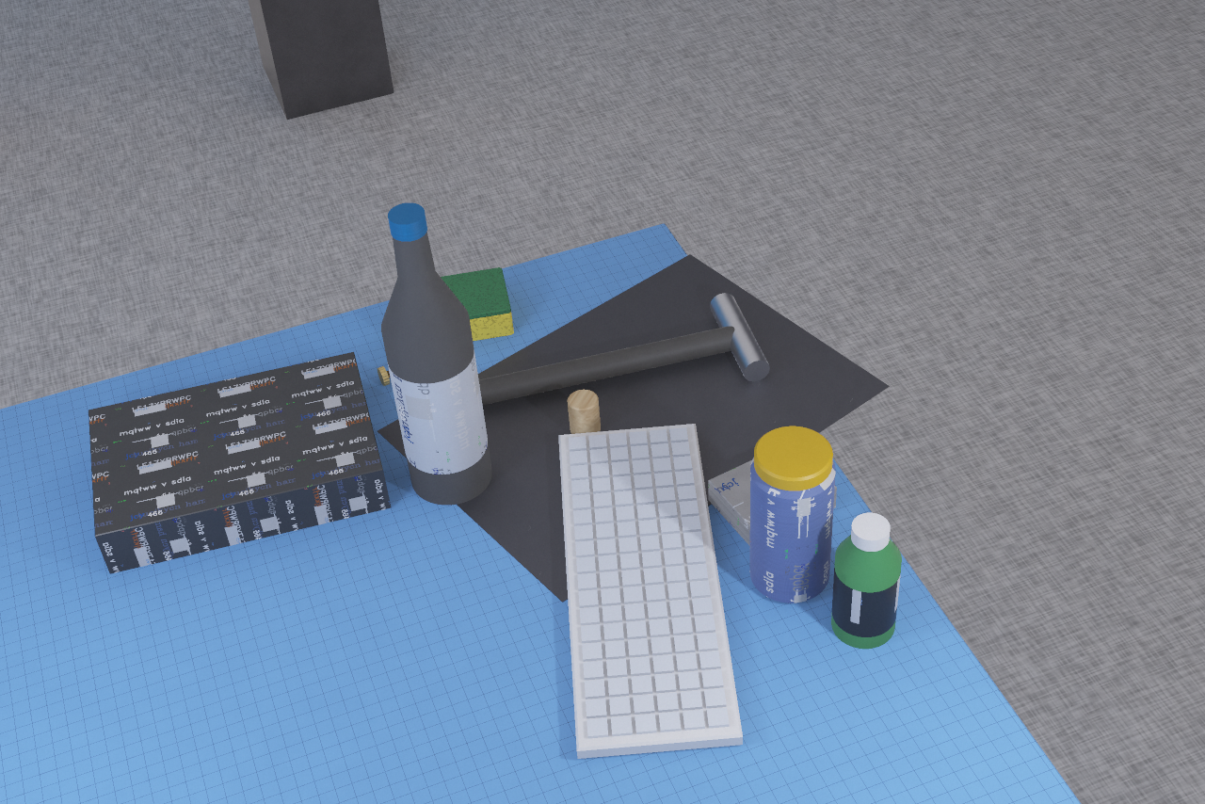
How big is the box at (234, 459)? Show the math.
True size ≈ 25.5 cm
Edges: (92, 493), (372, 427)
Apparent size = √((372 - 92)² + (493 - 427)²) = 288 px
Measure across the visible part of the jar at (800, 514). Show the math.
True size ≈ 6.6 cm
Edges: (750, 514), (832, 514)
Apparent size = 832 - 750 = 82 px
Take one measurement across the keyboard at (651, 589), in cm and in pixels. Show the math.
True size ≈ 12.9 cm
Edges: (568, 596), (719, 584)
Apparent size = √((719 - 568)² + (596 - 584)²) = 151 px
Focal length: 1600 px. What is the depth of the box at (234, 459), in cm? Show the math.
Depth = focal length × true size / apparent size = 1600 × 25.5 / 288 = 141.7 cm
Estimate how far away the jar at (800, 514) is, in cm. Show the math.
Depth = focal length × true size / apparent size = 1600 × 6.6 / 82 = 128.8 cm
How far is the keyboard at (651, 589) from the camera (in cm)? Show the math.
Depth = focal length × true size / apparent size = 1600 × 12.9 / 151 = 136.7 cm
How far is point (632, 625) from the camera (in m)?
1.331
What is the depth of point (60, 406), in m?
1.604
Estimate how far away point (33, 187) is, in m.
3.169
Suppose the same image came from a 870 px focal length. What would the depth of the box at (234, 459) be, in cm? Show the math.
Depth = focal length × true size / apparent size = 870 × 25.5 / 288 = 77.0 cm
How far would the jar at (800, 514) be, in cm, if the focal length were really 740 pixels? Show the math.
Depth = focal length × true size / apparent size = 740 × 6.6 / 82 = 59.6 cm
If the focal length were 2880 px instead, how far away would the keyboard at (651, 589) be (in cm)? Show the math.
Depth = focal length × true size / apparent size = 2880 × 12.9 / 151 = 246.0 cm
